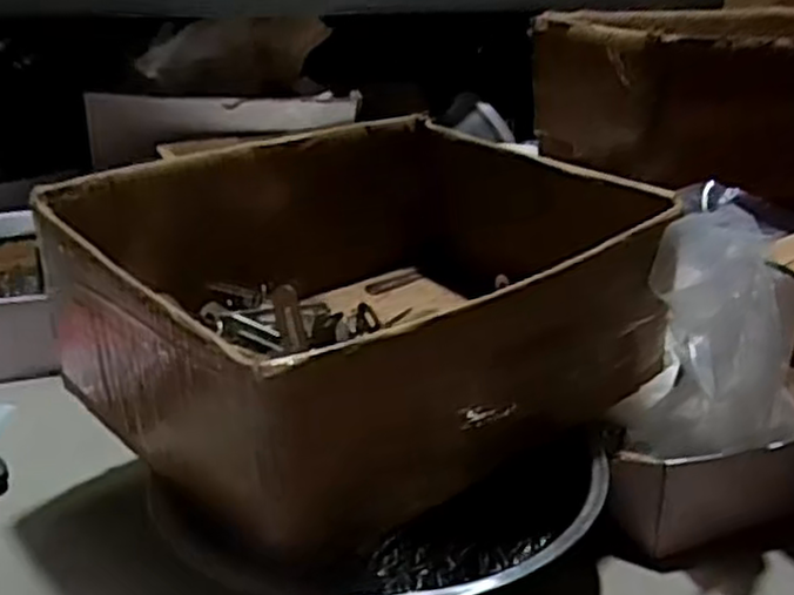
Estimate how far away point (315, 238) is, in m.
0.474
